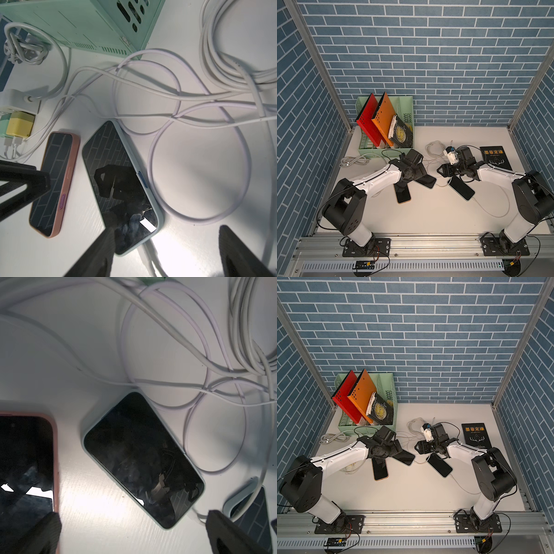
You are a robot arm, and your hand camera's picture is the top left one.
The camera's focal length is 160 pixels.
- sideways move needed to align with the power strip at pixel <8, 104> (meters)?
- Left: 0.28 m
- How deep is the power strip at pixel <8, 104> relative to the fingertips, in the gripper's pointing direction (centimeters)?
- 22 cm
